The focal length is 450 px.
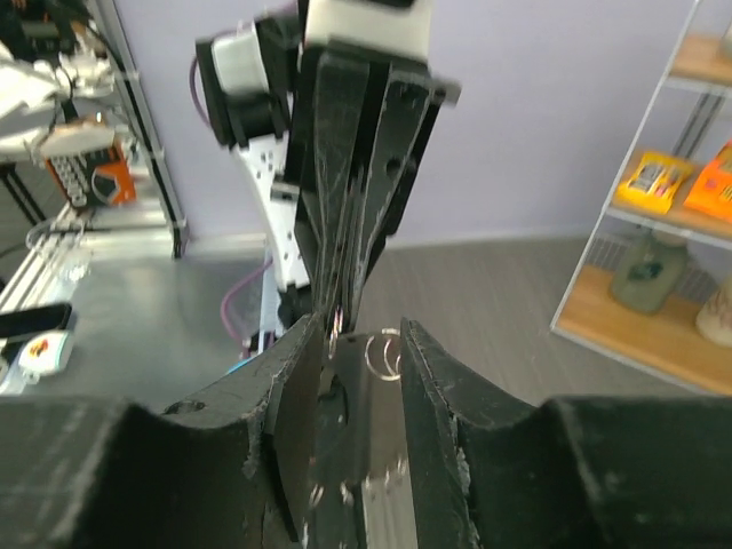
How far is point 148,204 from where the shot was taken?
3.272 feet

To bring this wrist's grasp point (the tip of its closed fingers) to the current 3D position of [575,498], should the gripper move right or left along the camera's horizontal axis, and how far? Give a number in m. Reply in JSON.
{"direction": "right", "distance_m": 0.018}

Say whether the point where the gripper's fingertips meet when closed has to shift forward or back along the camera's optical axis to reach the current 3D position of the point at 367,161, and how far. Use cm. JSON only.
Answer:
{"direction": "forward", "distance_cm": 6.0}

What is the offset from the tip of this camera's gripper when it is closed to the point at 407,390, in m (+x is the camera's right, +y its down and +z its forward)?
(0.013, 0.012, -0.034)

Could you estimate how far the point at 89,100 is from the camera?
2.185 ft

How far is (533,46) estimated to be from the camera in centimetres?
73.1

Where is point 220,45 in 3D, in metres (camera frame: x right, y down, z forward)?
(-0.156, -0.243, 0.471)

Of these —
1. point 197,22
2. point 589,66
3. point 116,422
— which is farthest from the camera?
point 589,66

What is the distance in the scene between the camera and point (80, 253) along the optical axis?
860 millimetres

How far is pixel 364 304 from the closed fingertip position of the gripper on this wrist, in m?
0.628

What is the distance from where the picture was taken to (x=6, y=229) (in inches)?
83.96

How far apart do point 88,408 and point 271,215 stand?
55.2 cm

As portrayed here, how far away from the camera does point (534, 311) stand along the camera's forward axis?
767 mm

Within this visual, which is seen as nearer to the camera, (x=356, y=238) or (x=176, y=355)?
(x=356, y=238)

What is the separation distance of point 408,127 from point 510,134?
2.319 feet

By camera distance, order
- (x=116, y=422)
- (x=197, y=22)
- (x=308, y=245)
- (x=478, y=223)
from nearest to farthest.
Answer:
(x=116, y=422), (x=308, y=245), (x=197, y=22), (x=478, y=223)

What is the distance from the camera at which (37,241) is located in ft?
2.945

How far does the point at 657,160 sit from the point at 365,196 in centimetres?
59.5

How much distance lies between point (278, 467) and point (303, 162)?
0.589 feet

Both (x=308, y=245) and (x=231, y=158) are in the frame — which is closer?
(x=308, y=245)

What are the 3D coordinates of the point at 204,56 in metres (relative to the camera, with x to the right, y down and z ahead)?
(-0.180, -0.239, 0.487)

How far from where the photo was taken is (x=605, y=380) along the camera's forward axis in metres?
0.666

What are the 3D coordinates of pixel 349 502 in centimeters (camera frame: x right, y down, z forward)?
(-2.2, 27.0, 52.5)

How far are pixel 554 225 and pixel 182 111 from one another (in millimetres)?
792

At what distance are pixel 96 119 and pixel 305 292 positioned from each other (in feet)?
2.138

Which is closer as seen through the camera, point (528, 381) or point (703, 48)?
point (703, 48)

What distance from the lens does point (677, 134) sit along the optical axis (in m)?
0.875
